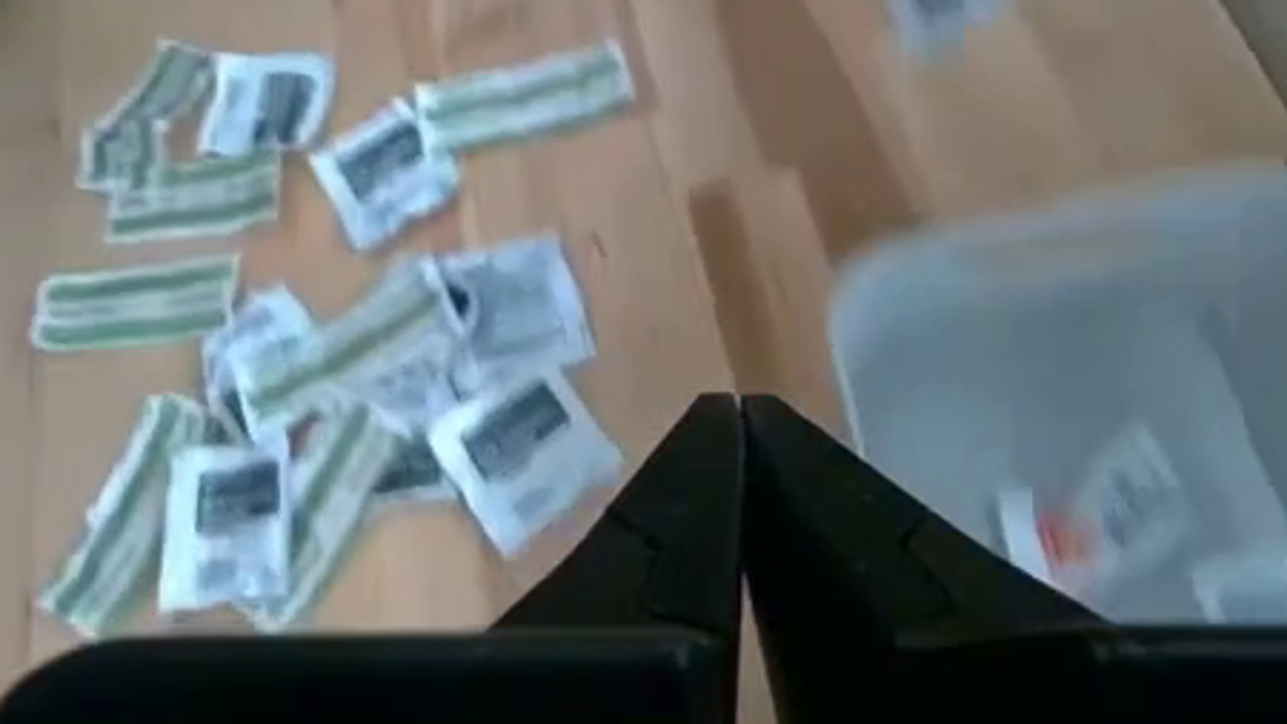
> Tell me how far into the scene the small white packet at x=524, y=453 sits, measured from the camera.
32 cm.
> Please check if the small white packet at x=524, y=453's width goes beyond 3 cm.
Yes.
